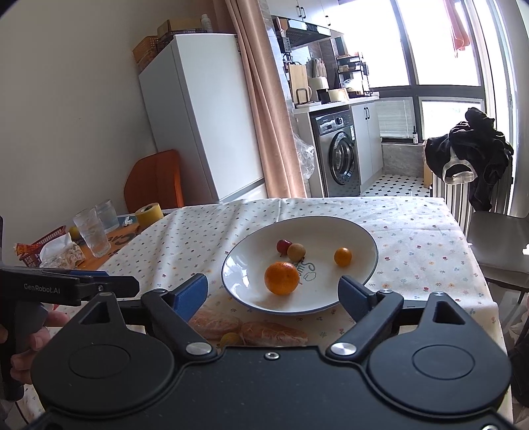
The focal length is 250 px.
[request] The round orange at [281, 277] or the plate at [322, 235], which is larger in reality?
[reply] The plate
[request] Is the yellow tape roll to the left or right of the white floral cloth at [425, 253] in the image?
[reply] Left
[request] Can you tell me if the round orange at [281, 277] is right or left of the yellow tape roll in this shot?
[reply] Right
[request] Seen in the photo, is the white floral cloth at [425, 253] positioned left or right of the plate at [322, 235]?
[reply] Right
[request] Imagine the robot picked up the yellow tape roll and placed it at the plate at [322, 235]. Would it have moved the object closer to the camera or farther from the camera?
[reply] Closer
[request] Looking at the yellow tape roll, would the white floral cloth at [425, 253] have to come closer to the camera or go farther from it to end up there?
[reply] Farther
